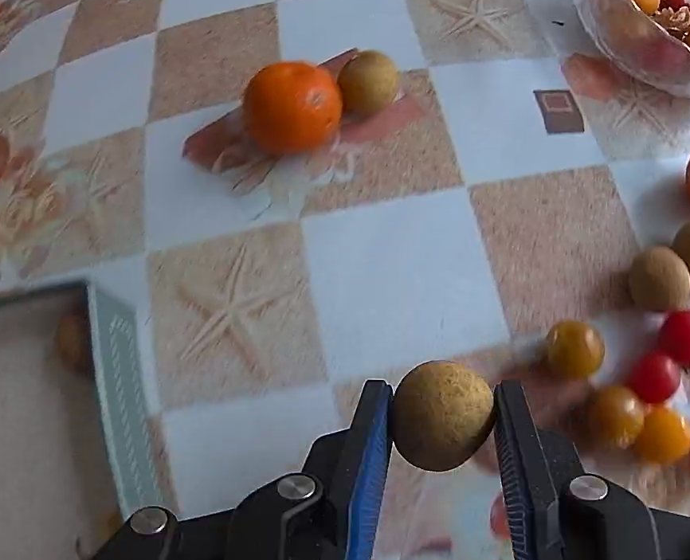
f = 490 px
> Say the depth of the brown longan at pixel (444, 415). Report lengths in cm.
Depth: 10.4 centimetres.
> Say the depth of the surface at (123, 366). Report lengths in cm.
Depth: 15.8 centimetres.
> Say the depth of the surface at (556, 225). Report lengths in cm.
Depth: 17.9 centimetres.
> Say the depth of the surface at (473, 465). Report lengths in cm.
Depth: 15.6 centimetres.
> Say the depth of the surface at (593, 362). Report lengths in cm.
Depth: 14.7 centimetres.
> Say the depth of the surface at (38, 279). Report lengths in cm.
Depth: 19.0 centimetres.
